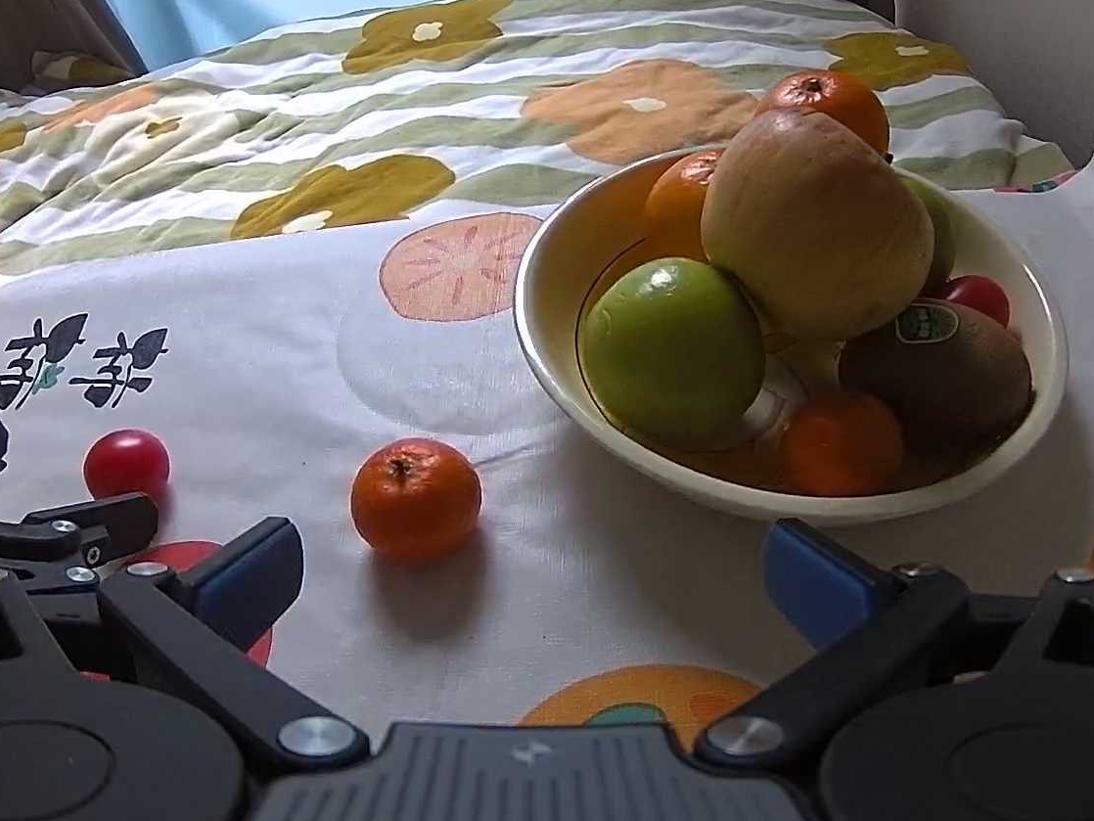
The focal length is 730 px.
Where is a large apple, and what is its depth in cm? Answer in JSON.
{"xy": [818, 236], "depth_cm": 18.5}
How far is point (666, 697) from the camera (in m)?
0.17
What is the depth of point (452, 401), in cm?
26.5
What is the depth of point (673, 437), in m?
0.21
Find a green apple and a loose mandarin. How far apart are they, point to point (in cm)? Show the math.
Green apple: at (671, 353), depth ≈ 20.4 cm
Loose mandarin: at (414, 497), depth ≈ 20.2 cm
Gap across the image ≈ 8.3 cm
Depth gap = 20.4 − 20.2 = 0.2 cm
Straight-line distance = √(gap across the image² + depth gap²) = √(8.3² + 0.2²) = 8.3 cm
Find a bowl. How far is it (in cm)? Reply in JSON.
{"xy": [549, 348], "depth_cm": 23.3}
